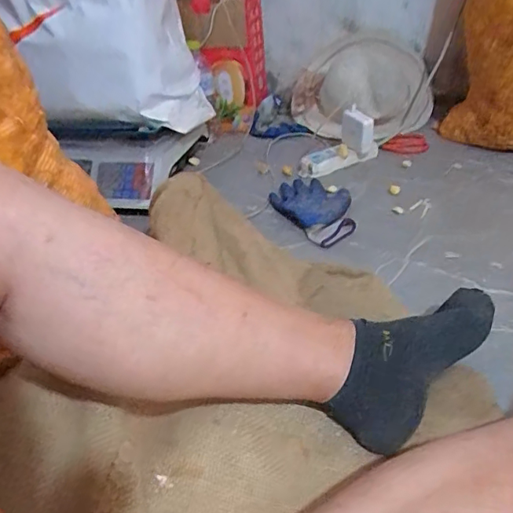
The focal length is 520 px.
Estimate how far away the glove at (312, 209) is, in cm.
98.5
